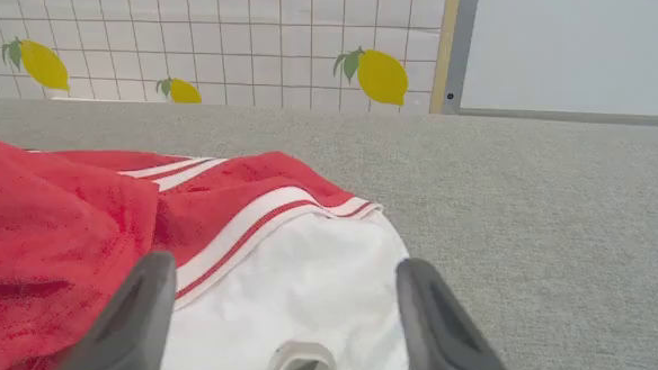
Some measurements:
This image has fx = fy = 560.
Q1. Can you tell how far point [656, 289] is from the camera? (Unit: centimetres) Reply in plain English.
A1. Relative to the camera, point [656, 289] sits at a depth of 25.8 cm.

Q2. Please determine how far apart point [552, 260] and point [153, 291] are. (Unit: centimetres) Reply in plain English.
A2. Point [153, 291] lies at a distance from point [552, 260] of about 22.3 cm.

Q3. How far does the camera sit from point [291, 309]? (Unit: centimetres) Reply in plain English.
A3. The range from the camera to point [291, 309] is 22.7 cm.

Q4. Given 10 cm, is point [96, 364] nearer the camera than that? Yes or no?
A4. yes

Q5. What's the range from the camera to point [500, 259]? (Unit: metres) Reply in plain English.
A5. Point [500, 259] appears at a camera distance of 0.267 m.

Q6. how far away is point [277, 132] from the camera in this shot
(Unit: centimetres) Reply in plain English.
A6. The depth of point [277, 132] is 38.8 cm.

